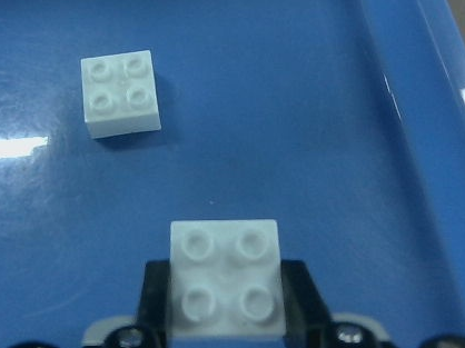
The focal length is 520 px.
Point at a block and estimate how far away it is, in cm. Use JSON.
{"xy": [225, 262], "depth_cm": 15.0}
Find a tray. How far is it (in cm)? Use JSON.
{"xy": [324, 109], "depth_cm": 24.5}
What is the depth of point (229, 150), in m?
0.236
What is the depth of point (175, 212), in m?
0.225
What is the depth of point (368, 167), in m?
0.233
